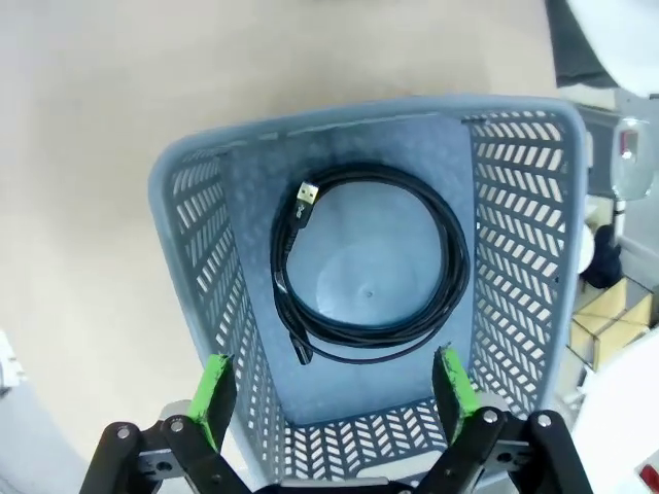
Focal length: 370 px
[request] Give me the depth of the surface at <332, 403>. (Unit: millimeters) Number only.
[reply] 360
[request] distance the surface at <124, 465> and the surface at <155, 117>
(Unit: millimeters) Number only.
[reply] 247
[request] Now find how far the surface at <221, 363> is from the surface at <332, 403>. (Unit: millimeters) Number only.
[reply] 263
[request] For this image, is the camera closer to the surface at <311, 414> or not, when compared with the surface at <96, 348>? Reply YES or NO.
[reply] NO
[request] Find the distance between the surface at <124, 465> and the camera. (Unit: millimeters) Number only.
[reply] 72
